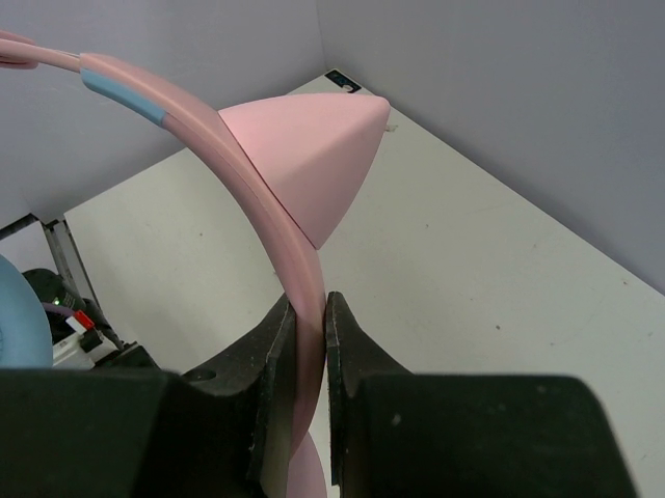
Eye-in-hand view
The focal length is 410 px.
The distance of the point at <81, 256> from the pink headband at pixel <296, 281> is about 80.0 cm.
The distance of the point at <573, 278> from the point at <51, 325> is about 68.3 cm.
The distance of the point at <276, 102> from the point at <148, 88> is about 3.4 cm.
The distance of the point at <638, 246> from the point at <224, 338> is about 62.8 cm.
